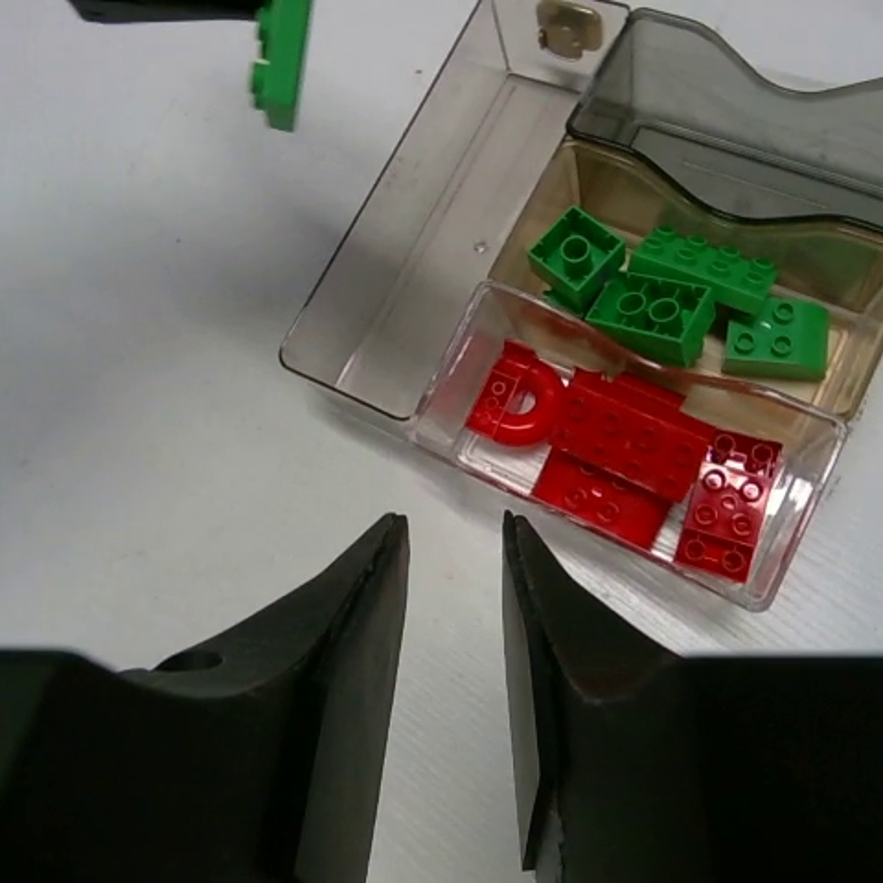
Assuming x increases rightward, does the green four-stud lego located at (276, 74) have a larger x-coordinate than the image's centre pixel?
no
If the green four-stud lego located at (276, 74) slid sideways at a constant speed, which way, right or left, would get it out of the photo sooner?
left
